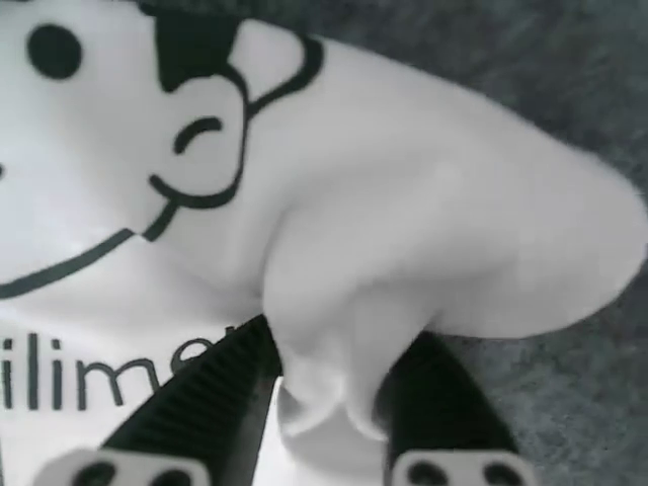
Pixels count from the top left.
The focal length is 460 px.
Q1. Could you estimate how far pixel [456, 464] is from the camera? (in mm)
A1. Somewhere near 75 mm.

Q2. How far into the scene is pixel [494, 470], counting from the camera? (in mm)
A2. 76 mm or so.

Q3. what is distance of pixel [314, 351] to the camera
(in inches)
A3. It's 4.7 in away.

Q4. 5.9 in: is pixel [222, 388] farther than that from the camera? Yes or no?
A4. no

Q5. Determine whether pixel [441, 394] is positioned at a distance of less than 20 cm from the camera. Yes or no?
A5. yes

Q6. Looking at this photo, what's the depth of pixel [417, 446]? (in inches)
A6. Somewhere near 3.2 in.

